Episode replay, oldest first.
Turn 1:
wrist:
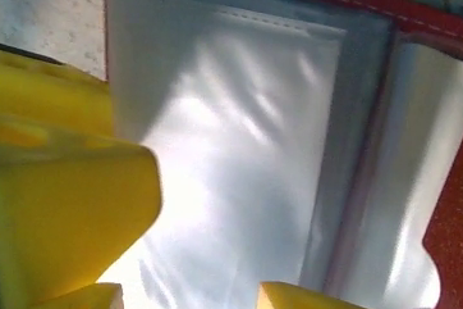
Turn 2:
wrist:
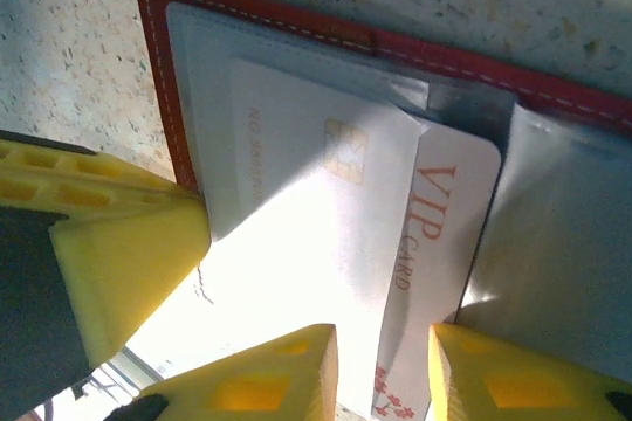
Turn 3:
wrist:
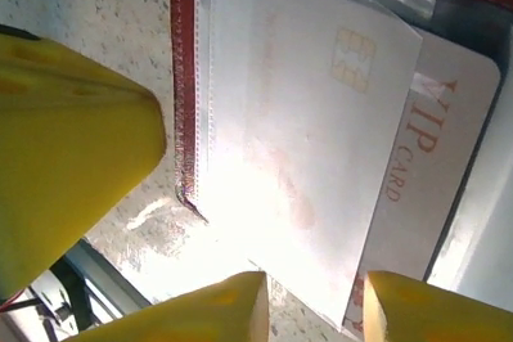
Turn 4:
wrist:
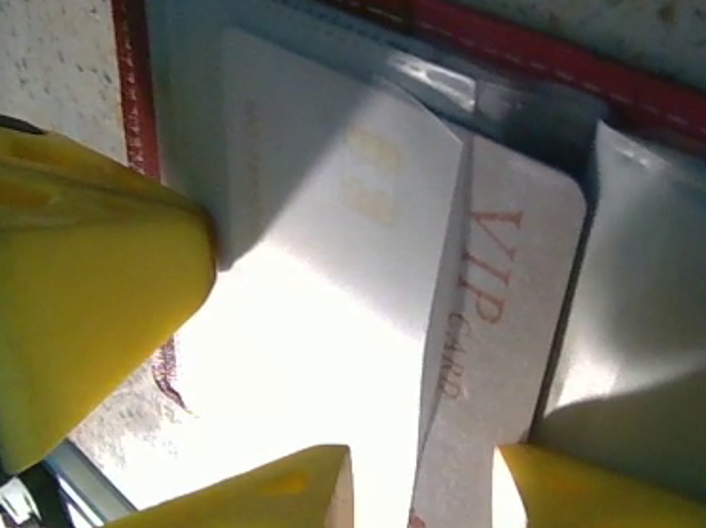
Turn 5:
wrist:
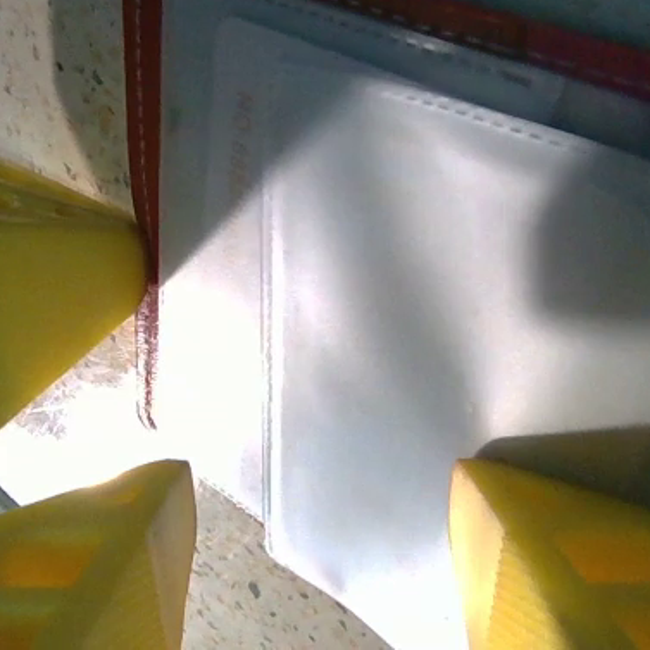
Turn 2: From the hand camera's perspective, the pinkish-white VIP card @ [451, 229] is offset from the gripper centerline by 3cm up.
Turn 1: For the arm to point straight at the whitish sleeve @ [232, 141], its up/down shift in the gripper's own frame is 2cm up.
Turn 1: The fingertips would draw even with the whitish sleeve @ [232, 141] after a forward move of 3cm.
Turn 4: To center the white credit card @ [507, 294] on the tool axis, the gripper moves 1cm to the right and 3cm up.
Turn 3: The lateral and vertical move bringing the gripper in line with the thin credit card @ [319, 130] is 0cm to the right and 2cm up.
